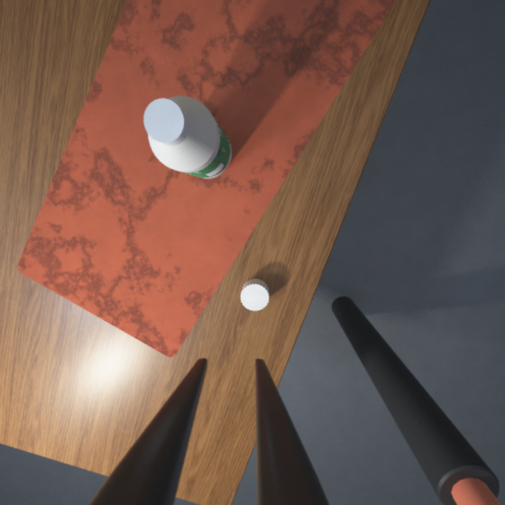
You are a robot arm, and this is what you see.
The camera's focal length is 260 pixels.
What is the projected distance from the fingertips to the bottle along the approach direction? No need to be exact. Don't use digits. eleven centimetres
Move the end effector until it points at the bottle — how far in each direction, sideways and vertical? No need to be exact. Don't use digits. four centimetres left and thirteen centimetres up
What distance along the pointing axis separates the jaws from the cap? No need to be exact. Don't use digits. twenty-one centimetres
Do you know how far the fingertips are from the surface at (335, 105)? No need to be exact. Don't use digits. thirty-one centimetres
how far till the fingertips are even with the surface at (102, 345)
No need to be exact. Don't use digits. twenty-four centimetres
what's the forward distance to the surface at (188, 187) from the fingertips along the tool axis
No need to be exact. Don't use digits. twenty-three centimetres
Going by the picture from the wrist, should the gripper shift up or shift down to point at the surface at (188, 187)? up
